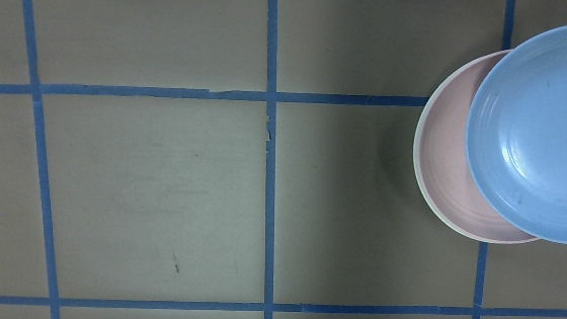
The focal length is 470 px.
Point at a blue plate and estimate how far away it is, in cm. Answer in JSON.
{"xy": [557, 132], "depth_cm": 50.1}
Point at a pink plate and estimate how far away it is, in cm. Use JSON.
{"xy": [451, 192], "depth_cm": 51.0}
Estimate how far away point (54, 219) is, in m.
0.510
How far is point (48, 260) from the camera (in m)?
0.519
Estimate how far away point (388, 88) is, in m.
0.493
